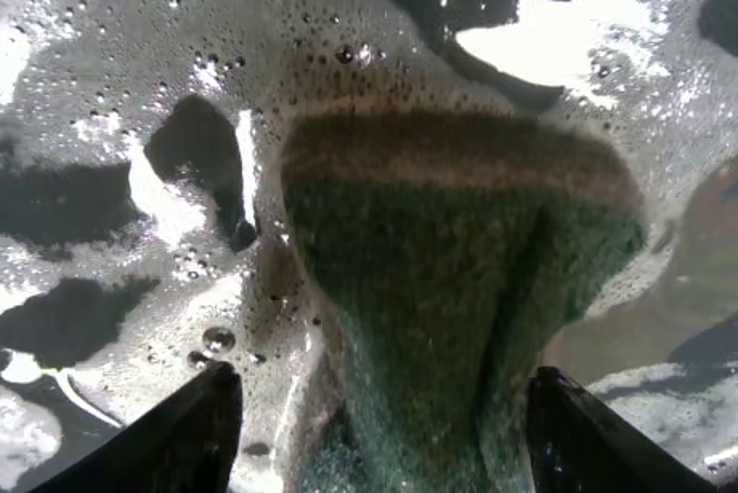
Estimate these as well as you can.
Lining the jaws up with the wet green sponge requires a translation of 1 centimeter to the right and 4 centimeters up.
